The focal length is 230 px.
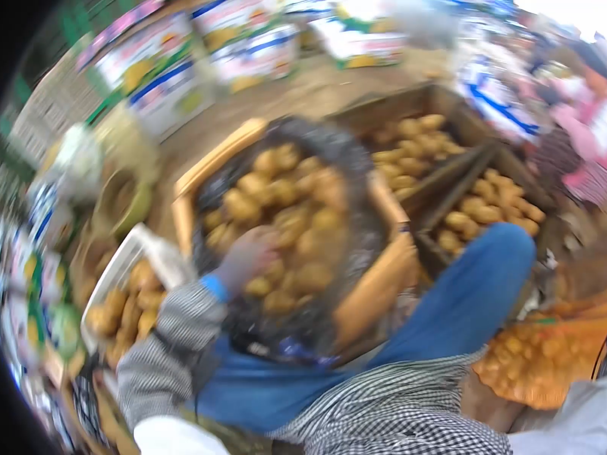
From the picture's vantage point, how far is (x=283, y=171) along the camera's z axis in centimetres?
62.5

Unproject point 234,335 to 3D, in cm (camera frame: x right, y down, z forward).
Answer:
(-13.7, 20.4, 40.0)

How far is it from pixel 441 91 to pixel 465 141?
0.267 metres

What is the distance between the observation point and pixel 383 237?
446 mm

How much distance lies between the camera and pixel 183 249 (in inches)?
19.06

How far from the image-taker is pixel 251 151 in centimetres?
57.5

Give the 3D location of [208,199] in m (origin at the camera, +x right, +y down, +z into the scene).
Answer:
(-0.237, -0.067, 0.542)

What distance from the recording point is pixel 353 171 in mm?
522

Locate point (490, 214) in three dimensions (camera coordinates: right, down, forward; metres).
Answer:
(0.674, -0.048, 0.646)

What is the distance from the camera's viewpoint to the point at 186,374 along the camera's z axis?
24.4 centimetres

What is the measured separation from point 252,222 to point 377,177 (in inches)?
12.22

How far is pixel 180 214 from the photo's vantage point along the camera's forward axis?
515mm

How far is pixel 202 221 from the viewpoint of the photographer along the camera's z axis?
53.7cm

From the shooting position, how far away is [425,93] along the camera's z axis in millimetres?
848
